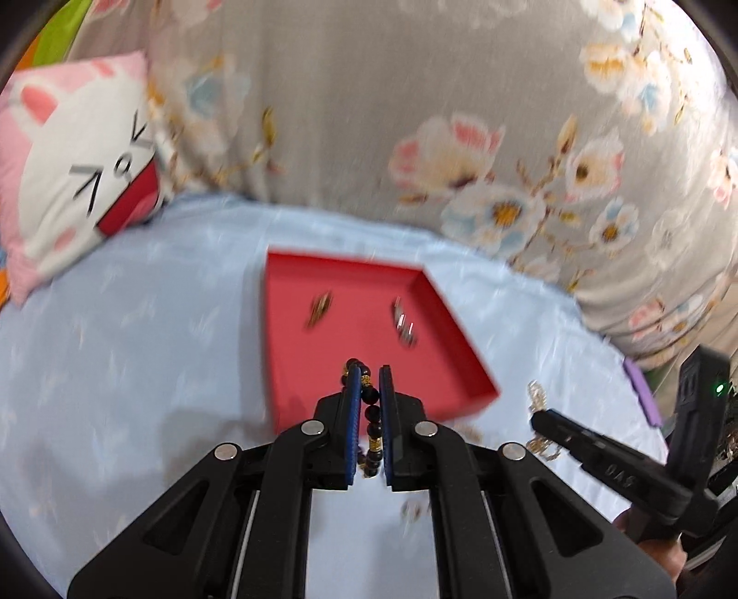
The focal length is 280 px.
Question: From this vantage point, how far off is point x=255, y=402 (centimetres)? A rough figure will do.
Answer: 24 centimetres

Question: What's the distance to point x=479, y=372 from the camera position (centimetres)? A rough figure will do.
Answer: 32 centimetres

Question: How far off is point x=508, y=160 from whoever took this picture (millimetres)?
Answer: 423 millimetres

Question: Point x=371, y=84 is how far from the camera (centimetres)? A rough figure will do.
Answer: 34 centimetres

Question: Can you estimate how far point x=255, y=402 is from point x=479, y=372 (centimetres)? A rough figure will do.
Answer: 25 centimetres

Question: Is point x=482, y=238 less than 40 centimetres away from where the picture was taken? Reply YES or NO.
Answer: NO

